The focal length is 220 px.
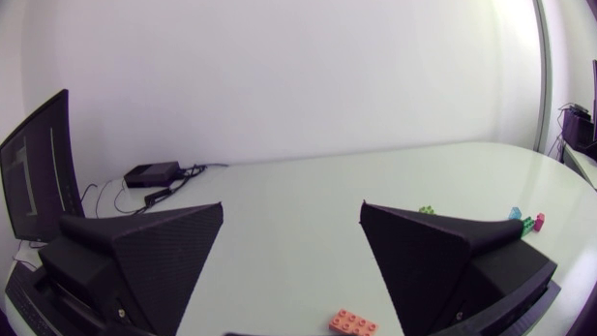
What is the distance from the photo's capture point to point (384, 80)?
2.260 ft

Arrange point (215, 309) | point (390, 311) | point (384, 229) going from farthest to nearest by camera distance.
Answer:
1. point (215, 309)
2. point (390, 311)
3. point (384, 229)

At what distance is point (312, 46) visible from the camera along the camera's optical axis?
645 mm

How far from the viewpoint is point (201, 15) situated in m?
0.579

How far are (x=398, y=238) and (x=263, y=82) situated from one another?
0.714 m

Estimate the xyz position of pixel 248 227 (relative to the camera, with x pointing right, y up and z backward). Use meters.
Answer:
(-0.114, -0.137, -0.486)

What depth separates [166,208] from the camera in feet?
1.863

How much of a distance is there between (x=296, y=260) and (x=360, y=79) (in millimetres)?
603

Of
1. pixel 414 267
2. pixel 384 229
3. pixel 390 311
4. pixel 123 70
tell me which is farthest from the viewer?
pixel 123 70

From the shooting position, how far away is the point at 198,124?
0.760 metres

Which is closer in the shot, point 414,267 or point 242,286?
point 414,267

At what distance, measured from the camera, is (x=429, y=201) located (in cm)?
47.8

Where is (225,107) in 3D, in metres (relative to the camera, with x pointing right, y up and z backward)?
(-0.259, 0.212, -0.736)

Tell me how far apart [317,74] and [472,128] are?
745 millimetres

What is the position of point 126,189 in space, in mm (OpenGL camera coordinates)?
(-707, -103, -702)

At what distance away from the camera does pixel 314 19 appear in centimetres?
60.2

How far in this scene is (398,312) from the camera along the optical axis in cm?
7.1

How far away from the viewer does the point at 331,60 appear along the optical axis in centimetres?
66.4

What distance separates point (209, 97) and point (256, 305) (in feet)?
2.234

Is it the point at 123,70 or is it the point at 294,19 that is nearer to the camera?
the point at 294,19

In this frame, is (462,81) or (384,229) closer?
(384,229)

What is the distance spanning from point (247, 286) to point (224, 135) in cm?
58.3

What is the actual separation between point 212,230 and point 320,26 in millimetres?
722
